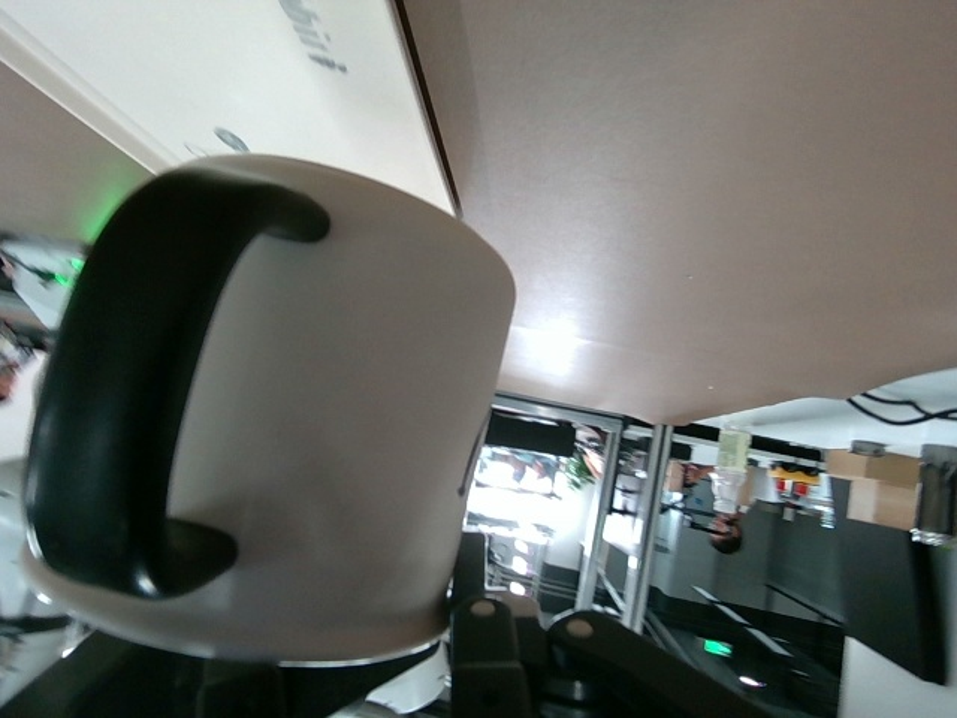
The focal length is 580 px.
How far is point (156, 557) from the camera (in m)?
0.069
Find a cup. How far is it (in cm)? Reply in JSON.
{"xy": [329, 419], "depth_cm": 9.8}
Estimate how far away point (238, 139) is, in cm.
35.4
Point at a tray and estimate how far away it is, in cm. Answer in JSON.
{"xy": [225, 60], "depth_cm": 27.3}
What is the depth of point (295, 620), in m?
0.094
